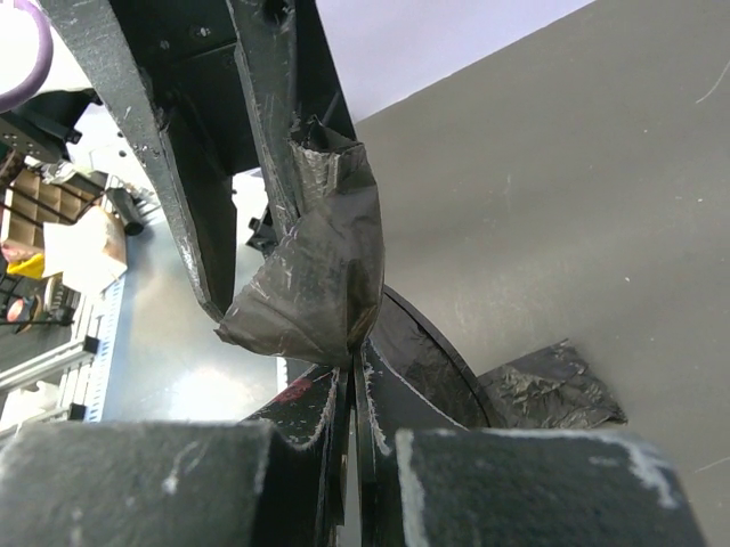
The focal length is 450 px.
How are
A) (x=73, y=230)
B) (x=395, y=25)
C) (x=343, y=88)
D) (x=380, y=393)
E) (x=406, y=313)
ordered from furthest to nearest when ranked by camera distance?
(x=73, y=230) → (x=343, y=88) → (x=395, y=25) → (x=406, y=313) → (x=380, y=393)

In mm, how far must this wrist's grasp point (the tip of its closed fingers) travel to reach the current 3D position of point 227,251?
53

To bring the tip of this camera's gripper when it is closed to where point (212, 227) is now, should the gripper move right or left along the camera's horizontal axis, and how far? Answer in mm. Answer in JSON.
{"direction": "left", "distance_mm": 47}

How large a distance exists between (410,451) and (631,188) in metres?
0.533

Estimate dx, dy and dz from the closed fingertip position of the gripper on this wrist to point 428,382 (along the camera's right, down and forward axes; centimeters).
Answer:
(2.8, 2.0, 2.0)

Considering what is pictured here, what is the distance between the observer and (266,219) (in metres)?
0.481

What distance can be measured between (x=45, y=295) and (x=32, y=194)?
511 millimetres

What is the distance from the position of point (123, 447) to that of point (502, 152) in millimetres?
596

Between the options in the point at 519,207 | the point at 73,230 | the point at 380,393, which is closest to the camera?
the point at 380,393

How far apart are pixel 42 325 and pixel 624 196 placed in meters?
2.597

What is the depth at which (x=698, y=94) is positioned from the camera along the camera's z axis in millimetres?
482

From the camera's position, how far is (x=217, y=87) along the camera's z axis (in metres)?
0.153

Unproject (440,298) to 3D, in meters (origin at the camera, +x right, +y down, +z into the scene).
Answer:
(0.088, 0.024, 0.522)

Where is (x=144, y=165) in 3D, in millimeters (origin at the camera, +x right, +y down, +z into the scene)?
(-66, -33, 133)

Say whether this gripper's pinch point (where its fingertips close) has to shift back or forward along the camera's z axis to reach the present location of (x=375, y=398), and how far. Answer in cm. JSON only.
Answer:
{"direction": "back", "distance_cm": 6.0}

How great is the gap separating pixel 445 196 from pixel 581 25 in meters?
0.304

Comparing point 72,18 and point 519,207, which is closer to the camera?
point 72,18

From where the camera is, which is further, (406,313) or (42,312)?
(42,312)

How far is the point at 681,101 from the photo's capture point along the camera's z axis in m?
0.487

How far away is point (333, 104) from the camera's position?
0.145m

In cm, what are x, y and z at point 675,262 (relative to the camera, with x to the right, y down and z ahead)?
(29.7, -1.4, 42.3)

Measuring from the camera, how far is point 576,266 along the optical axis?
18.28 inches

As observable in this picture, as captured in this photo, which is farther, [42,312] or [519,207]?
[42,312]

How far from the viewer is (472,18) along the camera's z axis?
648mm

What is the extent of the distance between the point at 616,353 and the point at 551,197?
0.191m

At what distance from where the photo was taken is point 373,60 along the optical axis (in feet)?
2.267

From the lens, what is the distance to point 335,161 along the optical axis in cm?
11.9
